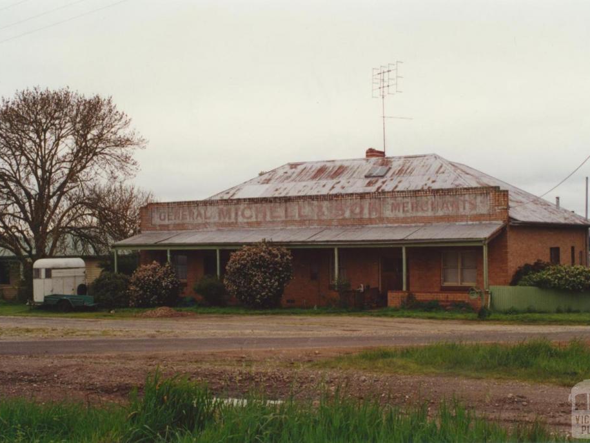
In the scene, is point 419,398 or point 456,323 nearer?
point 419,398

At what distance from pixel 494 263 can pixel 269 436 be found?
21081 millimetres

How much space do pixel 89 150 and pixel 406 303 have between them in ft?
62.3

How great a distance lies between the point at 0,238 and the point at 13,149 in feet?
14.1

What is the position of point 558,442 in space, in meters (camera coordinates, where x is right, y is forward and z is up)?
(2.51, 7.54, -2.10)

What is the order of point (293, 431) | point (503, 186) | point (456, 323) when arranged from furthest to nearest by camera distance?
point (503, 186) > point (456, 323) > point (293, 431)

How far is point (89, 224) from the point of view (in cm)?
3967

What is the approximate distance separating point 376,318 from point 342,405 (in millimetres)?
16720

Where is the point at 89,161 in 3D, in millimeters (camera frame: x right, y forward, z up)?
(-10071, 39071, 2961)

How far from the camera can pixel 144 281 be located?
3150 cm

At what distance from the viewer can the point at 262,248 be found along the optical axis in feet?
96.4

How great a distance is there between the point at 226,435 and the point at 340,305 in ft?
68.9

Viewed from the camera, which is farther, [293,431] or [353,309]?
[353,309]

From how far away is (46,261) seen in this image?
106 feet

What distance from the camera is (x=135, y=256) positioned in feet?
126

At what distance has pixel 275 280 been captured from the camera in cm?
2921

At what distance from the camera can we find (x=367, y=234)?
29.4 m

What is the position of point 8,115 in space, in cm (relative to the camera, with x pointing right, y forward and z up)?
(-1330, 3697, 490)

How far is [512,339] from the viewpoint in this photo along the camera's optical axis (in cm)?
1725

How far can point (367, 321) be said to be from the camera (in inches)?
931

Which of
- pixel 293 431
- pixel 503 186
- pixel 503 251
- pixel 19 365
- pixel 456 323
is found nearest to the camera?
pixel 293 431

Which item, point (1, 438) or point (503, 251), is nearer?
point (1, 438)

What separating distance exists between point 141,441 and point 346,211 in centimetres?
2370
